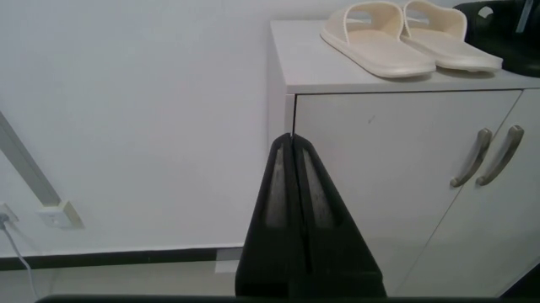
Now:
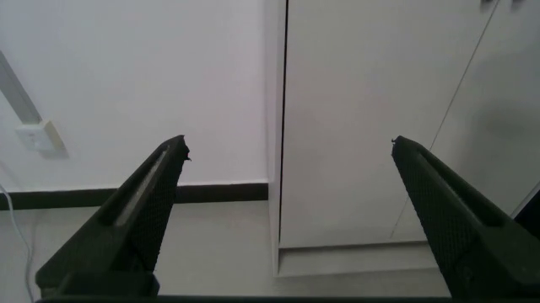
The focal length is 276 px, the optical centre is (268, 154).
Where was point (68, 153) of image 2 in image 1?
[84, 225]
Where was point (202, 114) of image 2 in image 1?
[209, 196]
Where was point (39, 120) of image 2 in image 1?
[58, 202]
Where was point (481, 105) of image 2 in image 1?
[451, 244]
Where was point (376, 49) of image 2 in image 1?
[365, 219]
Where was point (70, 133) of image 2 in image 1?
[86, 211]
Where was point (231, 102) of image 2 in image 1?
[236, 188]
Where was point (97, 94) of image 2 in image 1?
[112, 183]
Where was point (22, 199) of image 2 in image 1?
[39, 260]
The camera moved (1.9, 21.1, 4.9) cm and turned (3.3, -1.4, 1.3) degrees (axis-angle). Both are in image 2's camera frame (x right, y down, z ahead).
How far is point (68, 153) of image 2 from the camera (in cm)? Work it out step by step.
In image 1: (84, 225)
Lens distortion: small
Without the rotation = (84, 225) rotated by (-3.3, 1.4, -1.3) degrees = (92, 245)
Disparity in y = 245 − 153 = 92 px
Pixels from centre = 245 − 154 = 91 px
Depth = (focal length × move down − pixels from centre × move ahead) ÷ disparity = (276 × 21.1 − 91 × 4.9) ÷ 92 = (5823.6 − 445.9) ÷ 92 = 5377.7 ÷ 92 = 58.5 cm
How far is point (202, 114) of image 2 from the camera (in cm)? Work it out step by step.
In image 1: (209, 196)
Lens distortion: small
Without the rotation = (209, 196) rotated by (-3.3, 1.4, -1.3) degrees = (217, 213)
Disparity in y = 213 − 114 = 99 px
Pixels from centre = 213 − 154 = 59 px
Depth = (focal length × move down − pixels from centre × move ahead) ÷ disparity = (276 × 21.1 − 59 × 4.9) ÷ 99 = (5823.6 − 289.1) ÷ 99 = 5534.5 ÷ 99 = 55.9 cm
